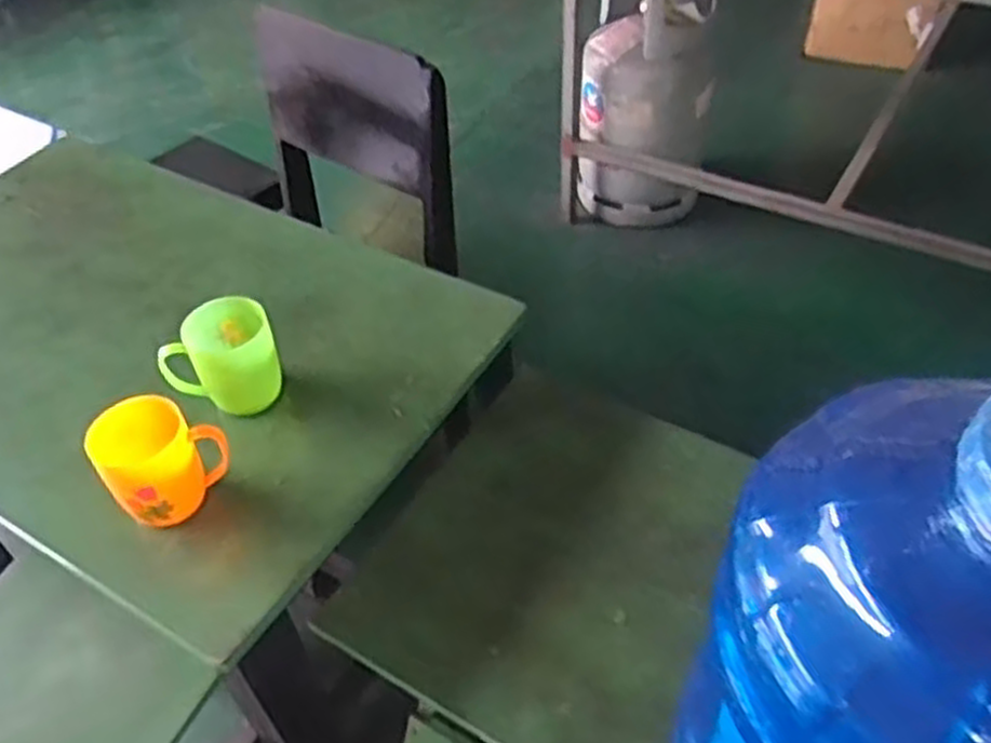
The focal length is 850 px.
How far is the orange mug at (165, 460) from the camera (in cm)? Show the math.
Edge pixels: (94, 418), (204, 501)
Real size ≈ 12.3 cm
Apparent size = √((204 − 94)² + (501 − 418)²) = 138 px
Depth = focal length × real size ÷ apparent size = 850 × 12.3 ÷ 138 = 75.8 cm
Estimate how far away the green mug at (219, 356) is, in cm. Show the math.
Edge pixels: (156, 363), (281, 363)
Real size ≈ 12.5 cm
Apparent size = 281 − 156 = 125 px
Depth = focal length × real size ÷ apparent size = 850 × 12.5 ÷ 125 = 85.0 cm
